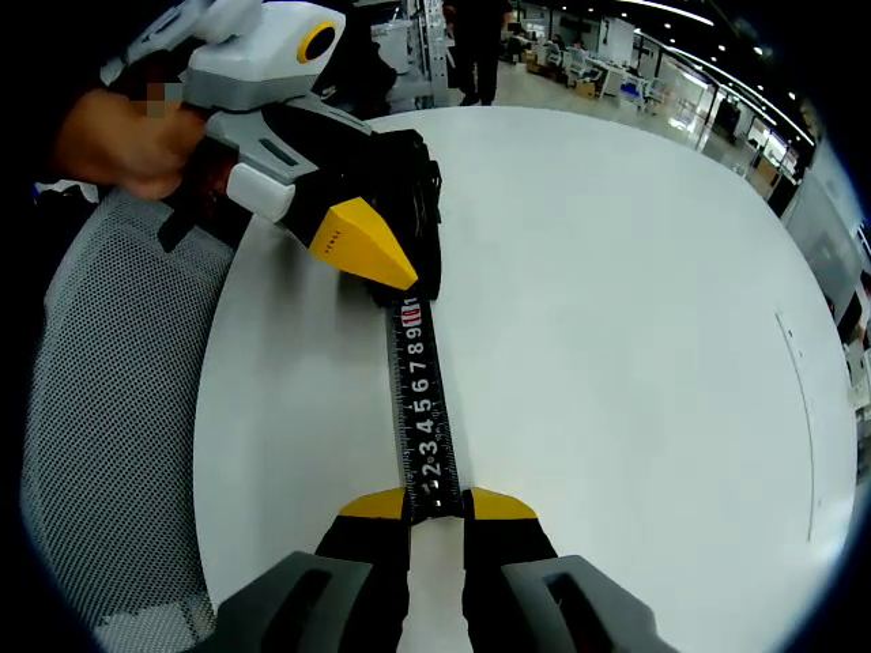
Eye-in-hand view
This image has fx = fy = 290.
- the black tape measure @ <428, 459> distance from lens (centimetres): 11
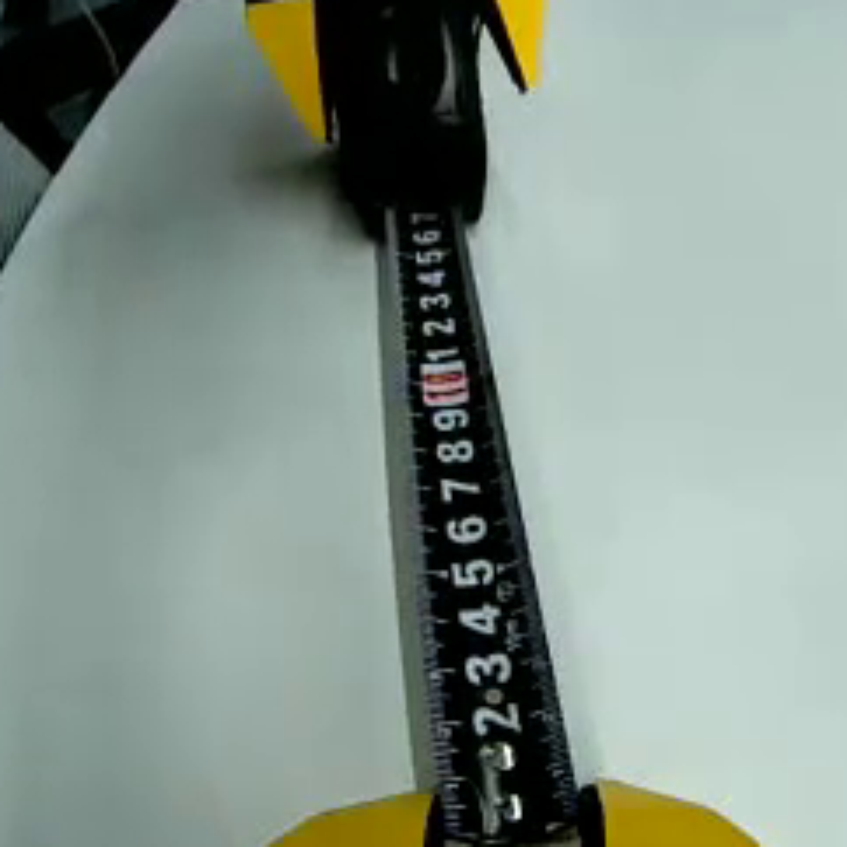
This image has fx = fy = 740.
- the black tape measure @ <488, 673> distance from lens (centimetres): 13
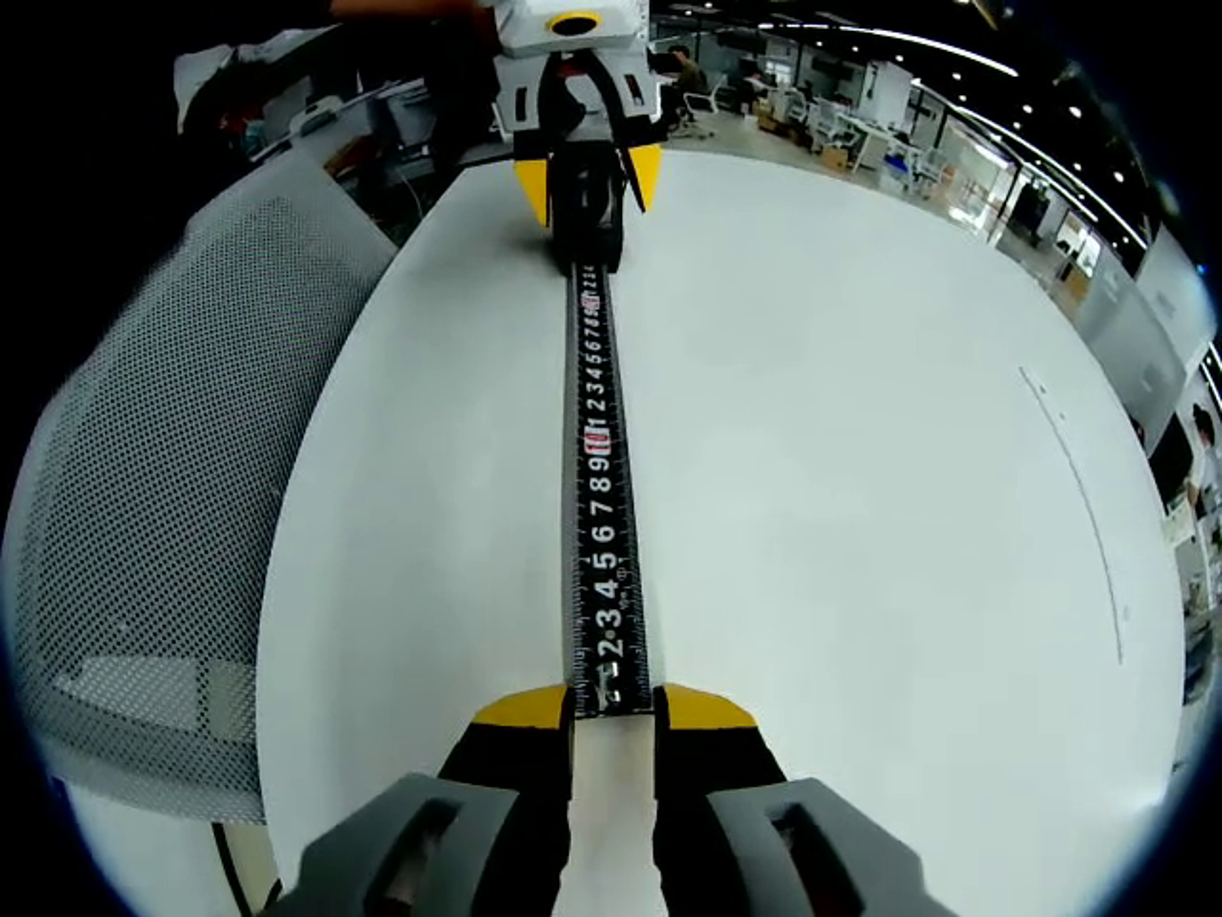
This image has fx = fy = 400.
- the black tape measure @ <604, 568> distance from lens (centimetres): 14
